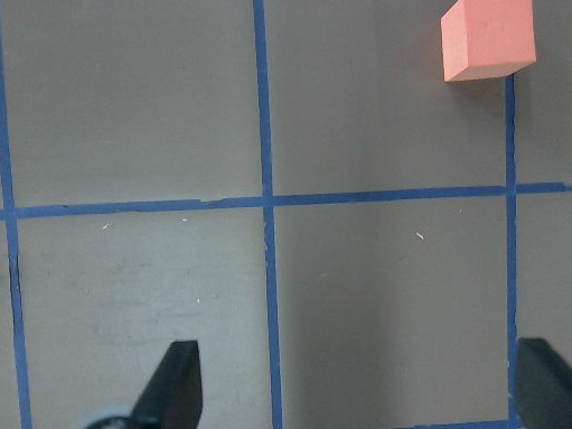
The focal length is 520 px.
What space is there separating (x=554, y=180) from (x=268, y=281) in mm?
302

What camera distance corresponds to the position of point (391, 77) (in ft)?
1.646

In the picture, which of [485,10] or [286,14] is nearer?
[485,10]

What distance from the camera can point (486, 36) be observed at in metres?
0.440

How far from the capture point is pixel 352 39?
500mm

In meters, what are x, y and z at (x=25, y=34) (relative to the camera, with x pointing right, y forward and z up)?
(-0.238, 0.497, 0.165)

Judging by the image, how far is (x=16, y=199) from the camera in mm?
505

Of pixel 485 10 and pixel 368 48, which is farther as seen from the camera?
pixel 368 48

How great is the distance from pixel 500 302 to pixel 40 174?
18.21 inches

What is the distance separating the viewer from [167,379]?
12.2cm

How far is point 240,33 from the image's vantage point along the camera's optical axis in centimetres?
49.8

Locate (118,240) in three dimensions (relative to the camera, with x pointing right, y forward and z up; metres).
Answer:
(-0.159, 0.508, -0.025)

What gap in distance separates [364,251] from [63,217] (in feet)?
0.944

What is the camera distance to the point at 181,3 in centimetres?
49.6

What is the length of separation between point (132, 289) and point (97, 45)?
23.0 cm

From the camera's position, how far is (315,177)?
1.660 ft

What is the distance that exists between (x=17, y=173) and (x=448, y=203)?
0.410 m

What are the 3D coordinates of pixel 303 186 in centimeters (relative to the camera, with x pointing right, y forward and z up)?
(1.7, 50.6, 2.7)

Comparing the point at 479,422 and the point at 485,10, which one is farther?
the point at 479,422

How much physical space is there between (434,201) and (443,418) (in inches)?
8.72

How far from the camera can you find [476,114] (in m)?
0.504
